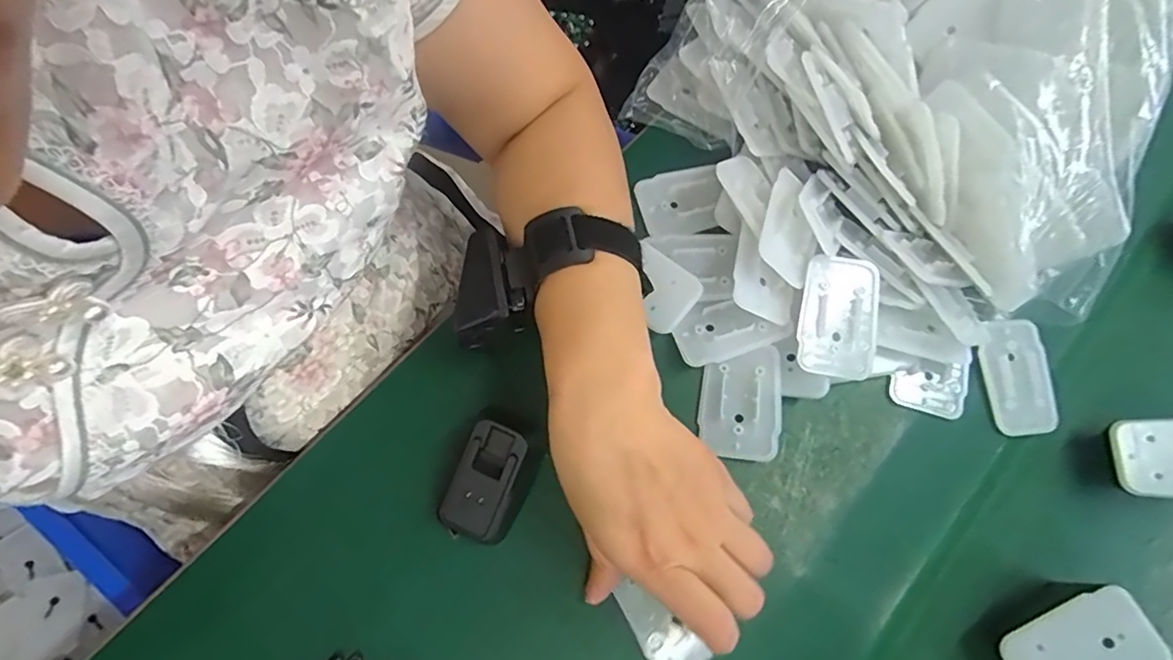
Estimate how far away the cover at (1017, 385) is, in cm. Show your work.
Edge pixels: (1002, 320), (1027, 436)
Real size ≈ 7.2 cm
Size in pixels = √((1027 - 1002)² + (436 - 320)²) = 119 px
Focal length ≈ 550 px
Distance = focal length × real size / size in pixels = 550 × 7.2 / 119 = 33.3 cm
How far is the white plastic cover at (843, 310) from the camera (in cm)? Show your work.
Edge pixels: (838, 256), (838, 378)
Real size ≈ 7.0 cm
Size in pixels = 378 - 256 = 122 px
Distance = focal length × real size / size in pixels = 550 × 7.0 / 122 = 31.6 cm
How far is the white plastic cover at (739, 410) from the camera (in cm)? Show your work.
Edge pixels: (758, 348), (758, 462)
Real size ≈ 6.7 cm
Size in pixels = 462 - 348 = 114 px
Distance = focal length × real size / size in pixels = 550 × 6.7 / 114 = 32.3 cm
